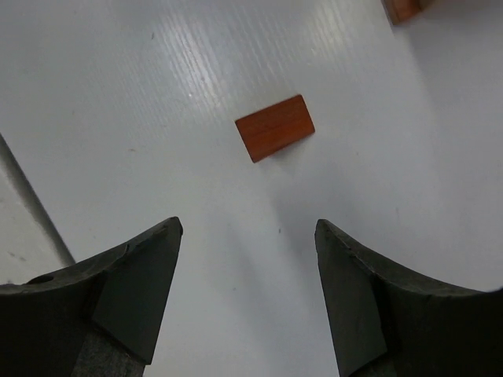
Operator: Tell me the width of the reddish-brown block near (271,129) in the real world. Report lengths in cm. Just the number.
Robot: 2.7
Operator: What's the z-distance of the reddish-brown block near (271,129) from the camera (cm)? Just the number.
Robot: 20.2
